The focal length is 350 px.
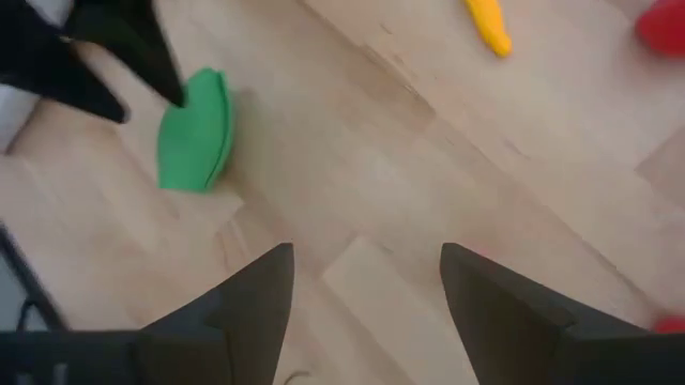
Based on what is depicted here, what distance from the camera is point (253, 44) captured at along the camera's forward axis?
26.9 centimetres

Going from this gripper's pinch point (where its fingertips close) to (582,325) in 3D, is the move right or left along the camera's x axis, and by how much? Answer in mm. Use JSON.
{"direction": "right", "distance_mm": 31}

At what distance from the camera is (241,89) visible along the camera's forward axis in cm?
26.9

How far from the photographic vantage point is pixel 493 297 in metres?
0.076

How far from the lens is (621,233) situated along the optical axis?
0.645 feet

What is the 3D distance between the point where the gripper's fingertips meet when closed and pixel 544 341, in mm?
55

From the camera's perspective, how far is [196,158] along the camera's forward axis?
238 mm

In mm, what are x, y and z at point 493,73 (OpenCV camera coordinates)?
(99, -78, 220)

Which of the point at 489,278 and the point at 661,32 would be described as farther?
the point at 661,32

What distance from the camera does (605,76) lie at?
8.00 inches

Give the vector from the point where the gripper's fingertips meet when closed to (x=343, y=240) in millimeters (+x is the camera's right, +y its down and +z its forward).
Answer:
(-8, 12, 131)

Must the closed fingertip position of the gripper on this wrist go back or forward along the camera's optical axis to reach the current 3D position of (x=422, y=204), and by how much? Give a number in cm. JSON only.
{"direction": "forward", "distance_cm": 11.7}

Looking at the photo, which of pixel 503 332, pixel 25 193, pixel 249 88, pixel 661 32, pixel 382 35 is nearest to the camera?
pixel 503 332

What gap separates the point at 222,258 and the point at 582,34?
0.285 meters

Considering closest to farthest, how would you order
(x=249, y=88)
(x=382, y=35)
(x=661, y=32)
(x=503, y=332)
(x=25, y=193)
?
(x=503, y=332) < (x=661, y=32) < (x=382, y=35) < (x=249, y=88) < (x=25, y=193)

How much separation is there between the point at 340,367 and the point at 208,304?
0.647ft

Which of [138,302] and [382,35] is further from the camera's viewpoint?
[138,302]

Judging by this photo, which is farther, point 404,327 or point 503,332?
point 404,327

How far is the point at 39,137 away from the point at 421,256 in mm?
367

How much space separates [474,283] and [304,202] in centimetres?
17.6

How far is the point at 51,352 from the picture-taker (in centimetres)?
3.4

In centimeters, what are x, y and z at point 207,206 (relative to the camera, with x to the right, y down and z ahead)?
(-10.4, 0.9, 27.2)

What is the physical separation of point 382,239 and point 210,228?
0.443ft

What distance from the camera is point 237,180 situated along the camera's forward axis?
0.871 feet

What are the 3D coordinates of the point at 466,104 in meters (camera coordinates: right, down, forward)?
(0.082, -0.059, 0.223)

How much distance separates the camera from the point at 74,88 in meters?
0.189

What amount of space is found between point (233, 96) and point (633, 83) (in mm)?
264
